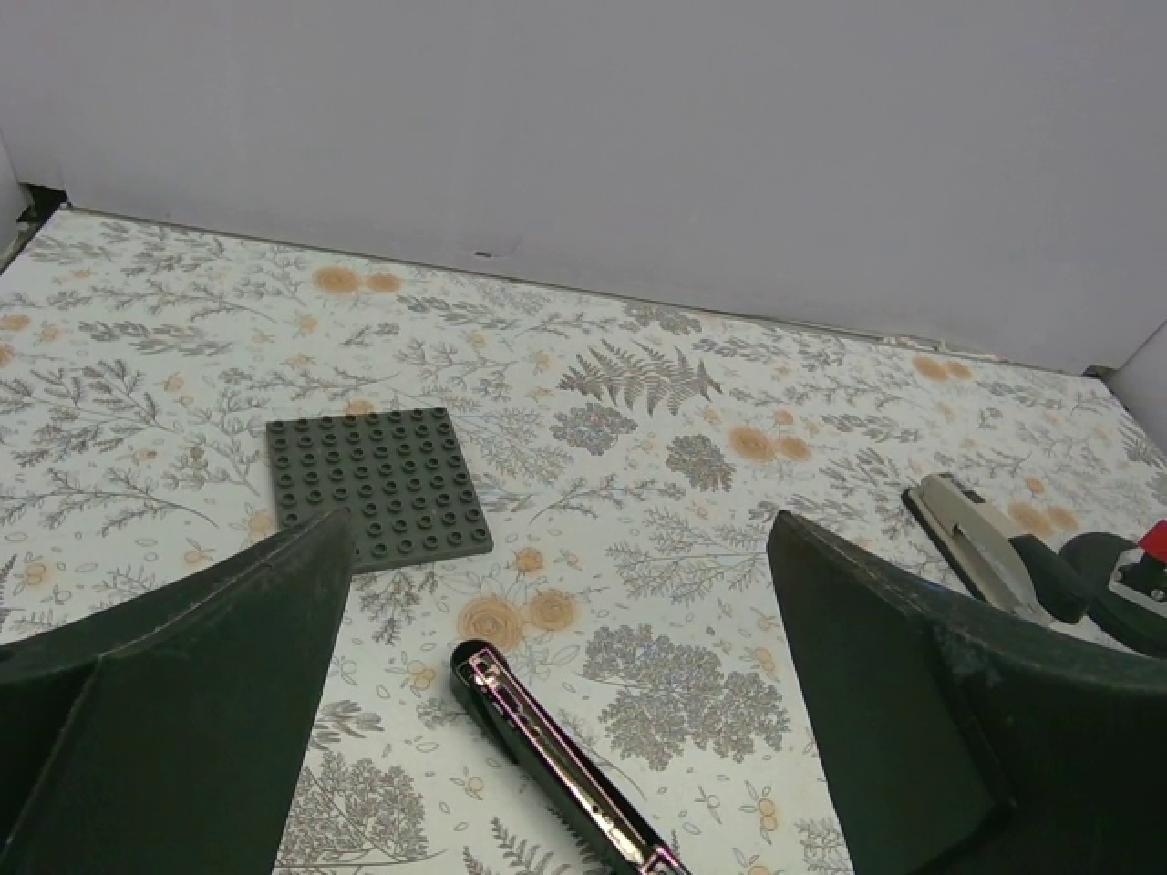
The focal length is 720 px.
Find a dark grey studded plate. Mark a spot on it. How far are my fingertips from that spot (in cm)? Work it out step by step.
Where the fingertips would meet: pixel (562, 530), depth ≈ 14.9 cm
Dark grey studded plate: pixel (387, 465), depth ≈ 48.5 cm
Forward = object depth - fingertip depth = 48.5 - 14.9 = 33.6 cm
Right of the fingertips ≈ -12.2 cm
Down from the fingertips ≈ -0.3 cm
Distance = √(forward² + right² + down²) = √(33.6² + (-12.2)² + (-0.3)²) = 35.7 cm
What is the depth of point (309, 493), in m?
0.453
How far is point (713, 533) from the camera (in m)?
0.526
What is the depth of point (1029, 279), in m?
0.768
